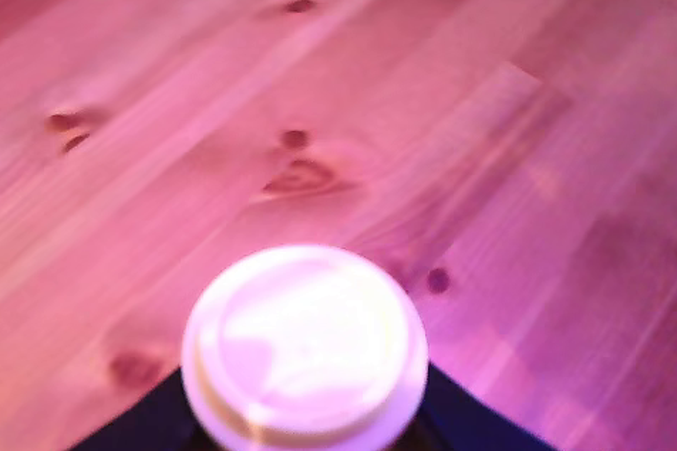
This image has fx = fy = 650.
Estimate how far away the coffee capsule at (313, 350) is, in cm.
8.8
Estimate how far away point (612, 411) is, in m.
0.29
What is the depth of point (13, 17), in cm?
40.6
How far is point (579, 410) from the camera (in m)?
0.29
